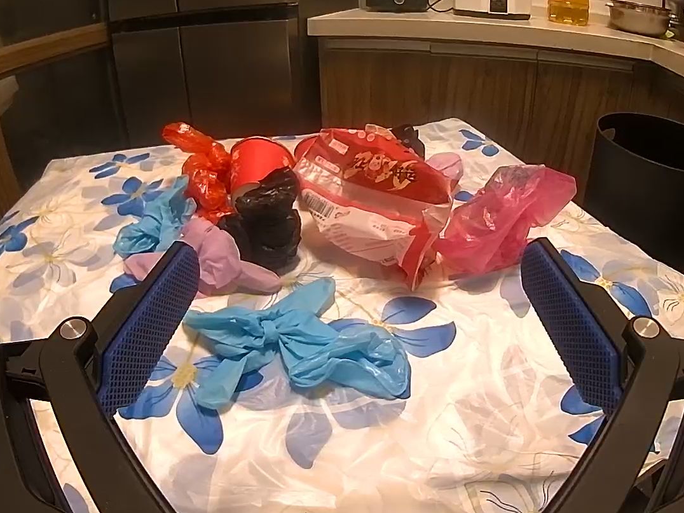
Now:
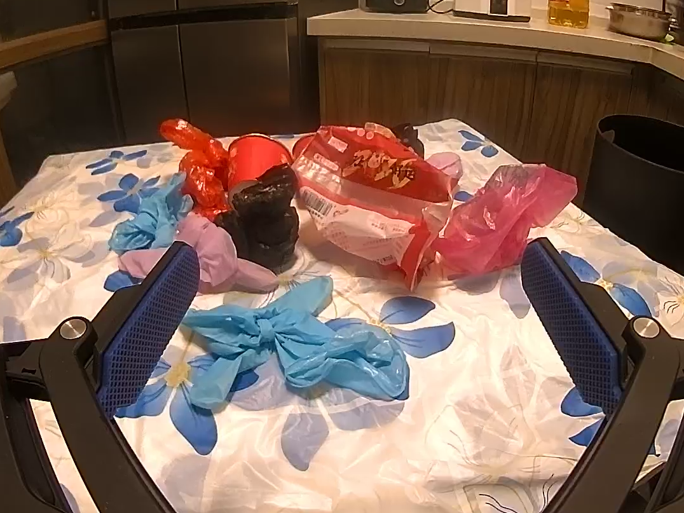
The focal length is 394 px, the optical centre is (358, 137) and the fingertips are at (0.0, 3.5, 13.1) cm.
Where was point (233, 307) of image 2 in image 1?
[237, 309]
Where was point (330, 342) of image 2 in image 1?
[333, 342]
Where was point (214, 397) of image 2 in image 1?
[220, 398]
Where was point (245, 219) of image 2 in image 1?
[248, 222]
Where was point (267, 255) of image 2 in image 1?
[270, 257]
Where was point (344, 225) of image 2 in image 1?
[346, 226]
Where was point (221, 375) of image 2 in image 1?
[226, 376]
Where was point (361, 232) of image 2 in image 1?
[363, 234]
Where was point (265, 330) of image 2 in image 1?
[269, 331]
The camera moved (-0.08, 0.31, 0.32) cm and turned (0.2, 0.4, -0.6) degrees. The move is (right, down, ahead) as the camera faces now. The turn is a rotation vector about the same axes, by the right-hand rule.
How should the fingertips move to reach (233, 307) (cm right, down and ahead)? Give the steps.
In image 1: (237, 309)
Lens distortion: too large to triangulate
Depth by eye ≈ 24.2 cm
Right of the camera ≈ -8.5 cm
Down from the camera ≈ 11.6 cm
Offset = (right, down, depth) - fingertips = (-8.5, 11.6, 24.2) - (0.0, 3.5, 13.1) = (-8.5, 8.1, 11.1) cm
Would the fingertips close on that exact spot? no
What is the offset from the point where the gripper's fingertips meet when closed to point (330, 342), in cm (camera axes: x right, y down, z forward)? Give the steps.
In image 1: (333, 342)
Lens distortion: too large to triangulate
Depth by eye ≈ 23.2 cm
Right of the camera ≈ -1.8 cm
Down from the camera ≈ 13.4 cm
Offset = (right, down, depth) - fingertips = (-1.8, 13.4, 23.2) - (0.0, 3.5, 13.1) = (-1.8, 9.9, 10.1) cm
Would the fingertips close on that exact spot? no
